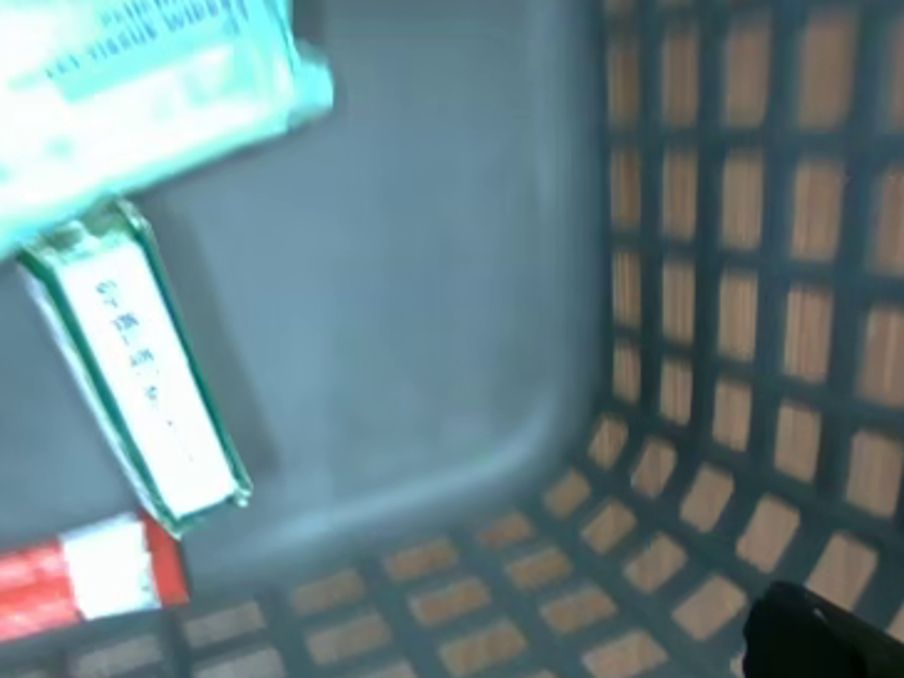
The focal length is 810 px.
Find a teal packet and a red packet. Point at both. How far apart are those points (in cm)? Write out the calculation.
Teal packet: at (98, 281), depth ≈ 23.3 cm
Red packet: at (98, 574), depth ≈ 26.7 cm
Offset in the image plane ≈ 9.5 cm
Depth offset = 26.7 - 23.3 = 3.4 cm
Total distance = √(offset in the image plane² + depth offset²) = √(9.5² + 3.4²) = 10.1 cm
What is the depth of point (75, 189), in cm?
21.9
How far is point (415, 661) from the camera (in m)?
0.248
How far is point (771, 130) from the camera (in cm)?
21.5
